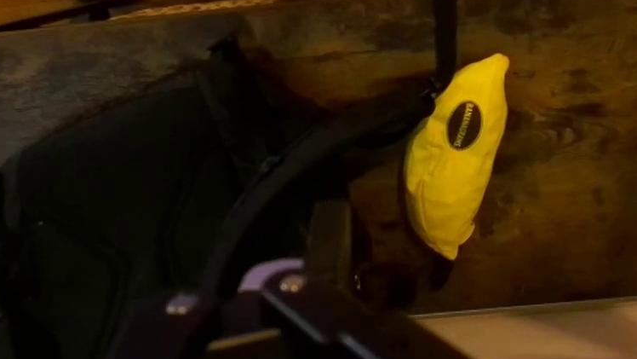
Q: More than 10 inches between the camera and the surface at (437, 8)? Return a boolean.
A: True
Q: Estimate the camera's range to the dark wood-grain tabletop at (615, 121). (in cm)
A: 59.0 centimeters
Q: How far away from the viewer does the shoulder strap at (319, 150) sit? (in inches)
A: 21.1 inches
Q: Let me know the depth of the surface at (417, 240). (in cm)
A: 66.5 centimeters
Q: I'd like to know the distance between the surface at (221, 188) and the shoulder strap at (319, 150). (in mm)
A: 103 millimeters
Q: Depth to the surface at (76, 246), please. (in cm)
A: 59.8 centimeters
